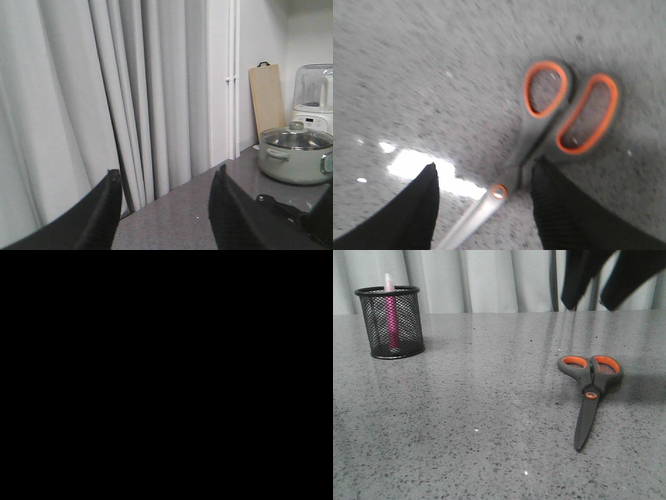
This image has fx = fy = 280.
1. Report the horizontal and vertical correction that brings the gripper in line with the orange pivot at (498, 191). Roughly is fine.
1 centimetre right, 6 centimetres down.
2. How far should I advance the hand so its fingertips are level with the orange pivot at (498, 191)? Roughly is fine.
7 centimetres.
